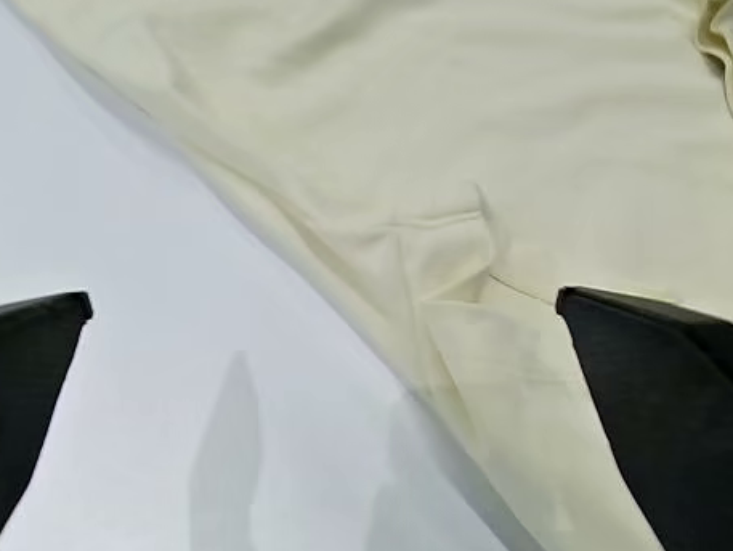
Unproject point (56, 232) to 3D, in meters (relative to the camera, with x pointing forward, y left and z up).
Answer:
(0.186, 0.118, 0.016)

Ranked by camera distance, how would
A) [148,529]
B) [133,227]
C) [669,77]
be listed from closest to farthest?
[148,529]
[133,227]
[669,77]

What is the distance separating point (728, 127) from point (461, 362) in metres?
0.199

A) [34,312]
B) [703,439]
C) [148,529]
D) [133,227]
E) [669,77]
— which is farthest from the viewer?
[669,77]

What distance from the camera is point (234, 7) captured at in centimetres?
25.9

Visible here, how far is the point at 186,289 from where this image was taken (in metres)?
0.180

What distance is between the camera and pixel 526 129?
23.5cm

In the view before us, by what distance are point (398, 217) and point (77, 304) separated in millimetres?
128

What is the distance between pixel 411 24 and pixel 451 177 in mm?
106

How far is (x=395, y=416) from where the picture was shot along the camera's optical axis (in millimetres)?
162

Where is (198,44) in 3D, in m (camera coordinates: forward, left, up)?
(0.243, 0.082, 0.113)

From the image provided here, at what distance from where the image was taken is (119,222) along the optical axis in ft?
0.627

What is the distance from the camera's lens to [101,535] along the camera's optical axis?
0.454 ft

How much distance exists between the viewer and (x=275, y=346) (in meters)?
0.172

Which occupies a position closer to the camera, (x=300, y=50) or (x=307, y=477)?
(x=307, y=477)

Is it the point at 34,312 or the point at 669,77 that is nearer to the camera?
the point at 34,312

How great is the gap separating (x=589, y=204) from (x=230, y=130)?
0.162 m

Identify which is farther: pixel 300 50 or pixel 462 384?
pixel 300 50

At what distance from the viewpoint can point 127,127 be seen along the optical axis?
0.214m

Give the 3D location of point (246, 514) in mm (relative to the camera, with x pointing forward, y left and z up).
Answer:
(145, 37, -73)

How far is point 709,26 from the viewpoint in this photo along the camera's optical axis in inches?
11.46

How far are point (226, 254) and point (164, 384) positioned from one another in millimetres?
54

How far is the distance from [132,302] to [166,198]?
0.155ft
